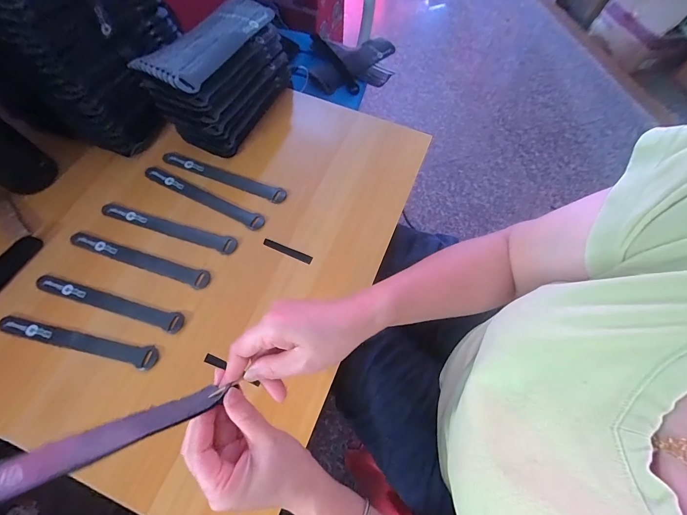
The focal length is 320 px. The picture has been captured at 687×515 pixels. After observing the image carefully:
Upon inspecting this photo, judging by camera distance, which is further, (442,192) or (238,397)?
(442,192)

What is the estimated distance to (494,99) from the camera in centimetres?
180.6

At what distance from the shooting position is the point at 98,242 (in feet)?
1.457

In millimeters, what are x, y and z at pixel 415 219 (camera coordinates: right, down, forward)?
(251, -134, 1112)

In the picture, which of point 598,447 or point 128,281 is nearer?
point 598,447

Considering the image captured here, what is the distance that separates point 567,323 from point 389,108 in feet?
4.539

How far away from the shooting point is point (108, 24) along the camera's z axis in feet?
1.434

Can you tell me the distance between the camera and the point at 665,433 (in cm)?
17.8

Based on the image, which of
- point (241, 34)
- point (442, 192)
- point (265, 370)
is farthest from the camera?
point (442, 192)

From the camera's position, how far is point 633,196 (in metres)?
0.228

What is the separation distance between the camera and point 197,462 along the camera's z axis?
0.768 feet

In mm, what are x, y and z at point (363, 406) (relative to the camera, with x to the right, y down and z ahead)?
(25, 193, 417)

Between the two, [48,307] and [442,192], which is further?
[442,192]

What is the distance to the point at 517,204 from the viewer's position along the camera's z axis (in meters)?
1.280

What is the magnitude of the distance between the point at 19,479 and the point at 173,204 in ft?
1.222

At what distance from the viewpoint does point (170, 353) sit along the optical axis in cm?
38.5

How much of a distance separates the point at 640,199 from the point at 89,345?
56.2cm

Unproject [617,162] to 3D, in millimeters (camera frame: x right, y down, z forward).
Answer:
(1486, -515, 1740)

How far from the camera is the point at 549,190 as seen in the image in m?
1.412

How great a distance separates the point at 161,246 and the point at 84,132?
23.4 centimetres

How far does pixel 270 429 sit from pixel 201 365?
15.7cm

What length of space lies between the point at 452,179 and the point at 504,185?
0.817 ft

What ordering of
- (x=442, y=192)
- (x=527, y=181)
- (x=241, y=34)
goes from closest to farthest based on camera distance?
(x=241, y=34) → (x=442, y=192) → (x=527, y=181)
